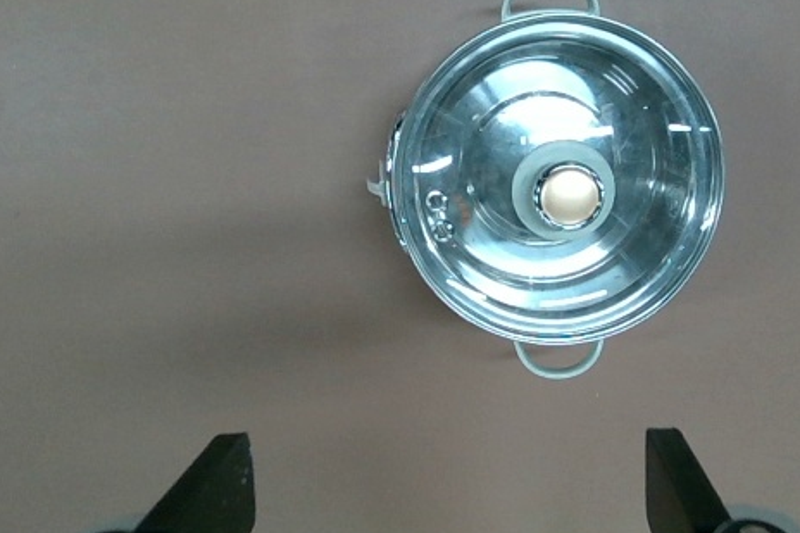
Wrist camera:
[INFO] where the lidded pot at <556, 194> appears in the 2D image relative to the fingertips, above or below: above
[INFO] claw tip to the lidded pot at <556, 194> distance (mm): 280
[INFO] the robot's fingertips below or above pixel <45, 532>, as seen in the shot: above
